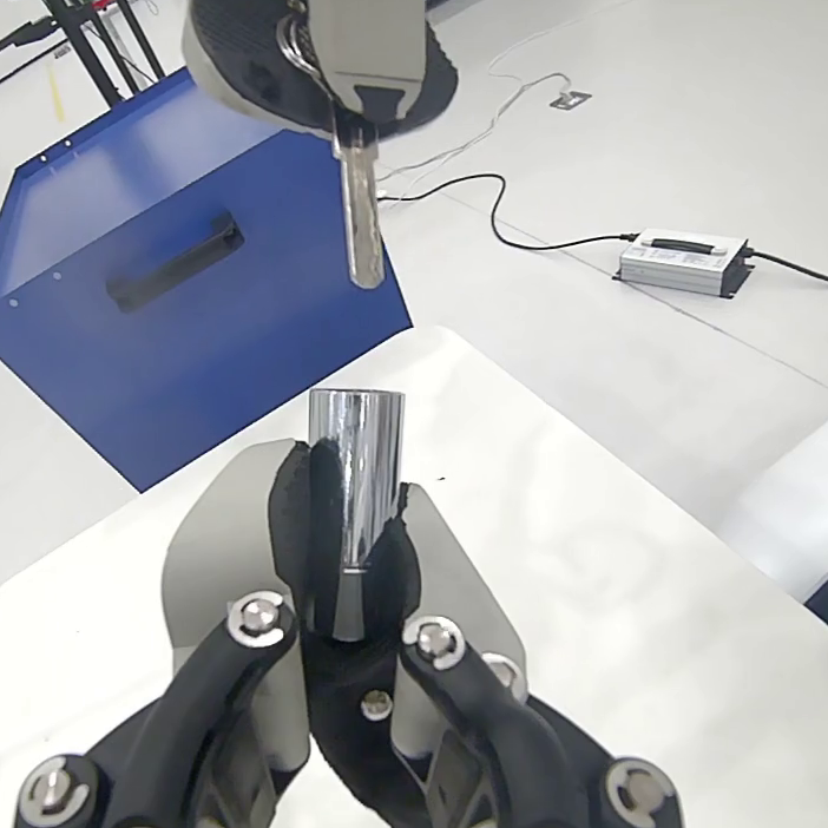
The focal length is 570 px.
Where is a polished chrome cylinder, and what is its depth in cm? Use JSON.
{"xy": [353, 426], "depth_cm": 11.0}
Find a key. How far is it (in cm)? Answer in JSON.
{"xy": [353, 132], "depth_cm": 11.4}
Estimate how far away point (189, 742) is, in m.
0.071
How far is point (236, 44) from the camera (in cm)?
11.1
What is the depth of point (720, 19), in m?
2.109
